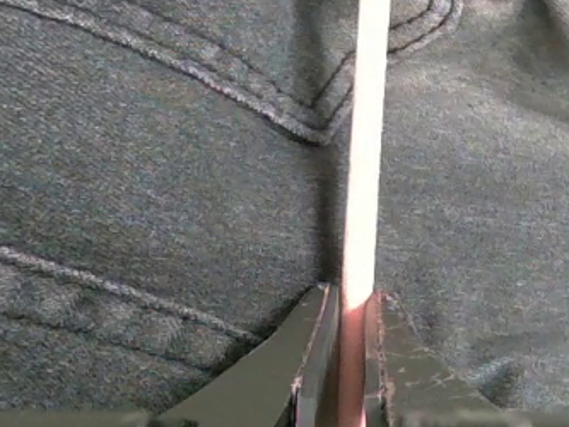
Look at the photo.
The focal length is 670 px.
Could you estimate how far the pink bar located at [369, 64] is from the camera?
[A] 14.5 cm
[B] 7.1 cm
[C] 29.8 cm
A
What depth would a depth sensor at the camera report for the dark cloth located at [82, 115]?
[A] 12.0 cm
[B] 24.7 cm
[C] 50.9 cm
A
Guess how far the surface at [282, 106] is from the lens.
[A] 14.3 cm
[B] 7.4 cm
A
Estimate the distance from the camera to the surface at [260, 169].
[A] 13.9 cm
[B] 7.8 cm
A
Which object has the greater depth, the surface at [205, 398] or the surface at [12, 265]?
[A] the surface at [205, 398]
[B] the surface at [12, 265]
B
Assess if the surface at [481, 216] is at a larger distance from the camera than the surface at [55, 48].
[A] No
[B] Yes
B
i need the depth for the surface at [257, 105]
[A] 13.9 cm
[B] 21.2 cm
A
